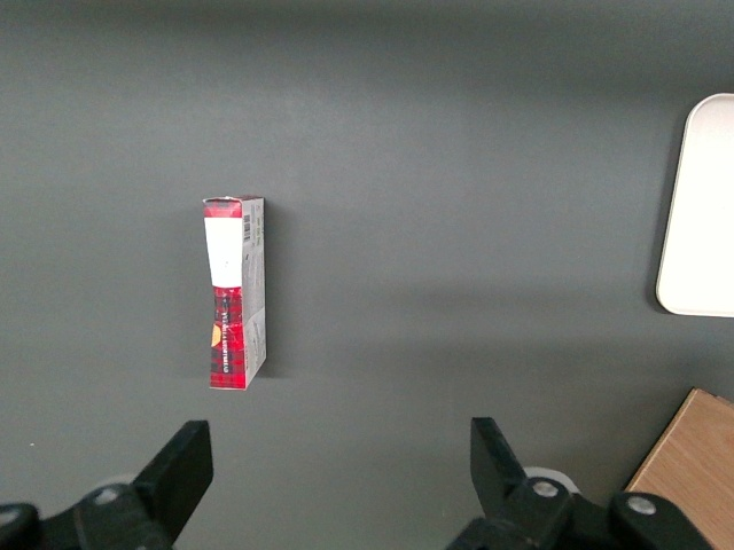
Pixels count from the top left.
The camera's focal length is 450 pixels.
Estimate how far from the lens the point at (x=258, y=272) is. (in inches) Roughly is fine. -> Somewhere near 20 inches.
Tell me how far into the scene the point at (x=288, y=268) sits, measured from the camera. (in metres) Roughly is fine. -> Close to 0.53 metres.
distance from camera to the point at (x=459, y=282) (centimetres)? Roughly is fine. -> Depth: 54 centimetres.
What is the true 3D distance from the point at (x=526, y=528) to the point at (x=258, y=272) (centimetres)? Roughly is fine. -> Close to 45 centimetres.
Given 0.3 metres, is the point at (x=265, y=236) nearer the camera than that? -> no
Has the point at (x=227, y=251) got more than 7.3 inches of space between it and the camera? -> yes
